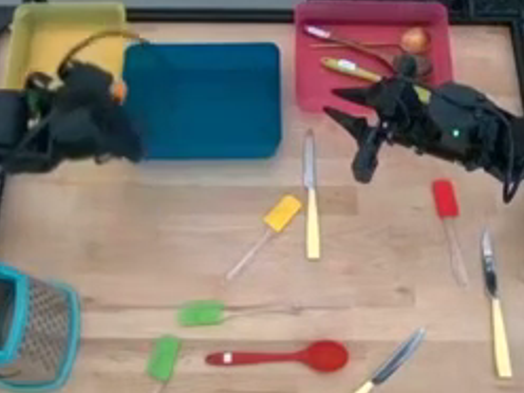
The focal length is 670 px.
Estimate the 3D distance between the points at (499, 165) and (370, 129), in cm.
16.8
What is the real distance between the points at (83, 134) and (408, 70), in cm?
43.9
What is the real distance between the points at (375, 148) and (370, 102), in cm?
9.3
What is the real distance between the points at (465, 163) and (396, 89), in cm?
13.8
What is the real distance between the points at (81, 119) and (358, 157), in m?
0.346
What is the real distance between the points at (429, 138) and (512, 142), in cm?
9.9
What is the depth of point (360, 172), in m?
0.864
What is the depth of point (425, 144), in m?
0.870
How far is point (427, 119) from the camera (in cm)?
87.0
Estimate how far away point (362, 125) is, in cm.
88.6
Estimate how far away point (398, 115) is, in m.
0.829
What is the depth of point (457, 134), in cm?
80.1
